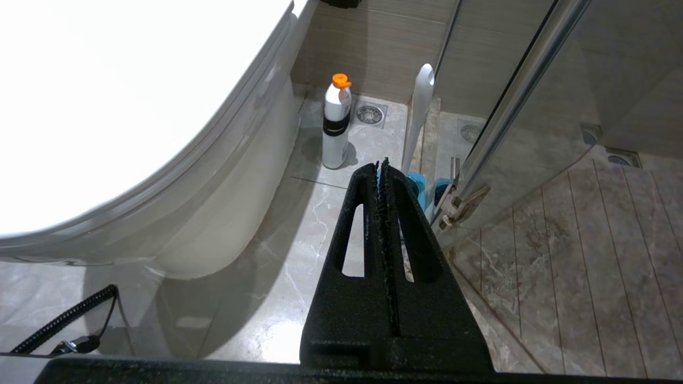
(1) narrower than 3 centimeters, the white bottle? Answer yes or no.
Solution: No.
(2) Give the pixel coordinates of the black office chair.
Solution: This photo doesn't show any black office chair.
